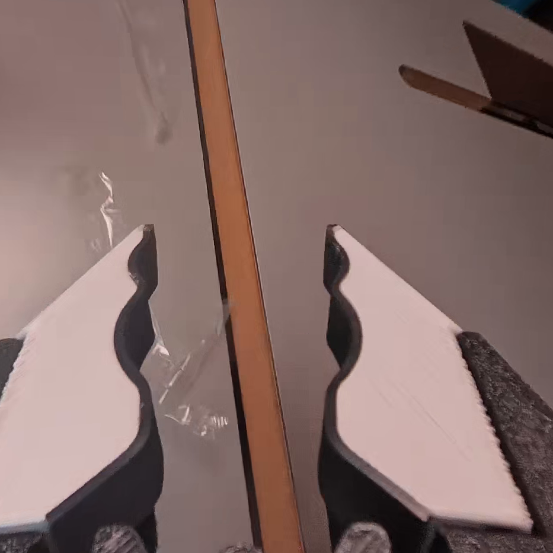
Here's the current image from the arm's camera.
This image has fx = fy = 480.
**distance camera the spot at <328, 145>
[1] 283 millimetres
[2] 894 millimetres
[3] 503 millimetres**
[1] 283 millimetres

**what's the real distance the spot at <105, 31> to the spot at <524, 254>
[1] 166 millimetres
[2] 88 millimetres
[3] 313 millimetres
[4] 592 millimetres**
[3] 313 millimetres

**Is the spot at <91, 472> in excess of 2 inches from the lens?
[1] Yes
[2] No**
[1] Yes

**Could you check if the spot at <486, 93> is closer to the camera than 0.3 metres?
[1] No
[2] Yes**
[1] No

